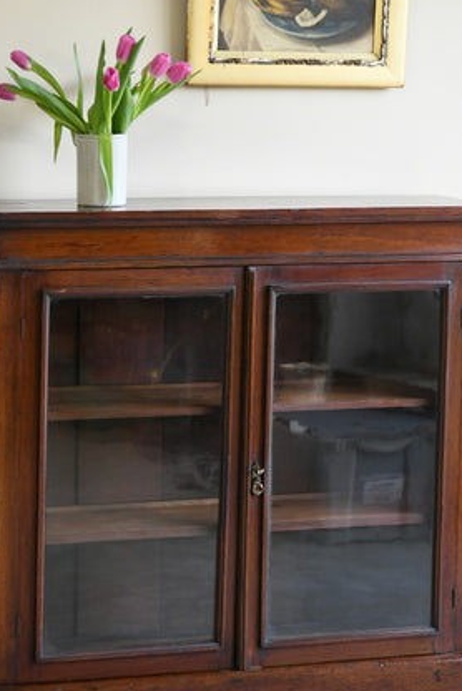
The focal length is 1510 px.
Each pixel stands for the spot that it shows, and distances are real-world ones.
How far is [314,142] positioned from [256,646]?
1281 millimetres

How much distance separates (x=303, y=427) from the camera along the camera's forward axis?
3.58m

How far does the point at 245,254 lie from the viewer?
3.46m

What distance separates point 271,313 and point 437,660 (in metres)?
0.98

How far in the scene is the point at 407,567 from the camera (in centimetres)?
371

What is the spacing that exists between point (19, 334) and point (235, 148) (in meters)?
0.84

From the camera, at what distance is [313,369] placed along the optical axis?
357 centimetres

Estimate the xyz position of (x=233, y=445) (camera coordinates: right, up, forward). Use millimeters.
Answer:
(6, -234, 3528)

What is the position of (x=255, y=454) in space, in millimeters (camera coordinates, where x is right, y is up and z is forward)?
(56, -254, 3541)

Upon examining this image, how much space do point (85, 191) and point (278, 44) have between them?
0.69 meters

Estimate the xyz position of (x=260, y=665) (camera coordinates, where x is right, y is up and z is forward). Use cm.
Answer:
(7, -76, 362)

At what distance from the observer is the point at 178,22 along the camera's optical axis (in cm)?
372

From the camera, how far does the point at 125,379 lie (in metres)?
3.44

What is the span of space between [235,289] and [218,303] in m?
0.05

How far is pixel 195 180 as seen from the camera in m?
3.81

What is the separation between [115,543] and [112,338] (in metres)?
0.48

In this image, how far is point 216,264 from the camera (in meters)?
3.44

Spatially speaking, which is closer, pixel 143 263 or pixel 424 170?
pixel 143 263

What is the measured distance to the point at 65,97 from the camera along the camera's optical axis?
3.63 meters
